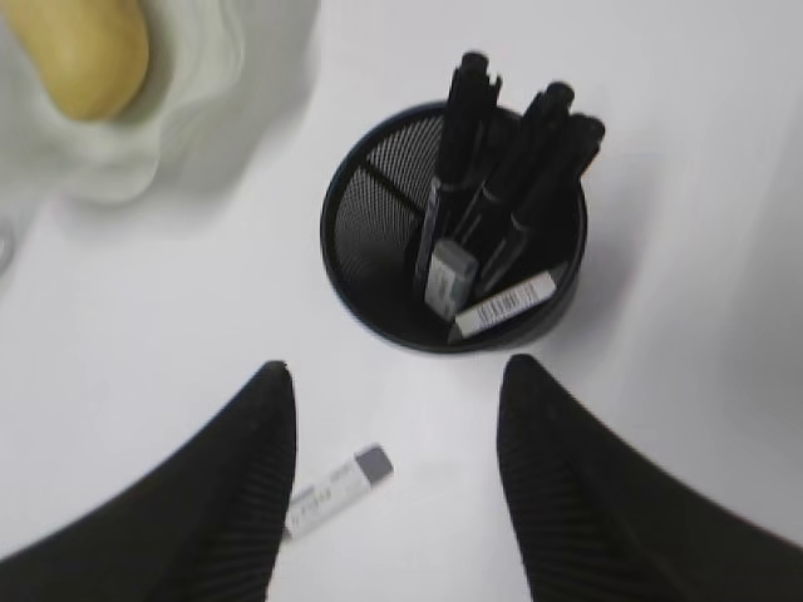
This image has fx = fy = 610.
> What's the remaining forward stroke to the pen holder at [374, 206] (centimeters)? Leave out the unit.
11
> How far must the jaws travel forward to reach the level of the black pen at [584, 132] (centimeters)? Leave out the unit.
4
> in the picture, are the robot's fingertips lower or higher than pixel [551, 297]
lower
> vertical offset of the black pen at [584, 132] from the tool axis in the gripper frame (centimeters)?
4 up
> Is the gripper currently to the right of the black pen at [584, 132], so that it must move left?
no
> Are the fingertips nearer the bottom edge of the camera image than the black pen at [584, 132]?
yes
